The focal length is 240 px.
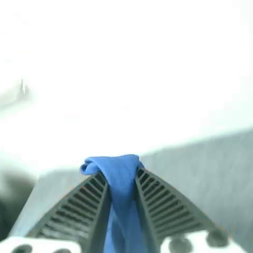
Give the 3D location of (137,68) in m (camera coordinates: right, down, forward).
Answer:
(0.022, -0.116, 0.475)

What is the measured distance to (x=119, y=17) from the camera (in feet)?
1.391

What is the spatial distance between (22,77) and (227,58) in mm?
423

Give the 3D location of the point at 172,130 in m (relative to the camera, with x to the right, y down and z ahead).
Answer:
(0.108, 0.009, 0.551)

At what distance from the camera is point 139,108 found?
53.0 cm

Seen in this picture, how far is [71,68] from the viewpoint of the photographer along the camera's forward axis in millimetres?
499

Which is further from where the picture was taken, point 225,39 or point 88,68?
point 88,68

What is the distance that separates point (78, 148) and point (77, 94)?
0.160m

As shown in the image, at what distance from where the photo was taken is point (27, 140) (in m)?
0.639

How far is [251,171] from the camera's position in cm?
44.3

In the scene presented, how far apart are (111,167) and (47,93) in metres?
0.461

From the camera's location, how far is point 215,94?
1.592 feet

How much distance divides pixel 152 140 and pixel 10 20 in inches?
14.95

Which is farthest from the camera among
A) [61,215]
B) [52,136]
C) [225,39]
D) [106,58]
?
[52,136]

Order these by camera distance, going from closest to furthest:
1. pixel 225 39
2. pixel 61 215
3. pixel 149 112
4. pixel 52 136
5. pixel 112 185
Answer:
1. pixel 61 215
2. pixel 112 185
3. pixel 225 39
4. pixel 149 112
5. pixel 52 136

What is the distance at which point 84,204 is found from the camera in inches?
3.85

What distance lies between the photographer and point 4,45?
490mm

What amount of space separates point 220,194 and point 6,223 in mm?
530

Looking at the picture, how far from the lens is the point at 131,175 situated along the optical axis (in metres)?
0.125

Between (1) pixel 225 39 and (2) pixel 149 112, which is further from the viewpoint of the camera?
(2) pixel 149 112

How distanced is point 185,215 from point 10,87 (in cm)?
55.2

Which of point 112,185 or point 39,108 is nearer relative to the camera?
point 112,185

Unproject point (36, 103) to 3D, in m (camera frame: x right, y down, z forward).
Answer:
(-0.209, -0.053, 0.564)
